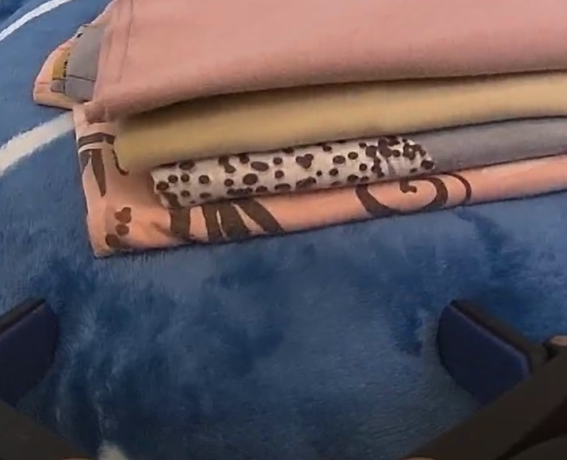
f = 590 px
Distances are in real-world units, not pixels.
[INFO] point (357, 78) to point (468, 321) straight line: 0.069 m
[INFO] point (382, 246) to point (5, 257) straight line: 0.109 m
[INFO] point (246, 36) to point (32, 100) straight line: 0.111 m
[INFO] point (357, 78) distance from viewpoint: 0.150 m
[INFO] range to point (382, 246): 0.161 m
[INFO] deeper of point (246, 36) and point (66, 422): Point (246, 36)
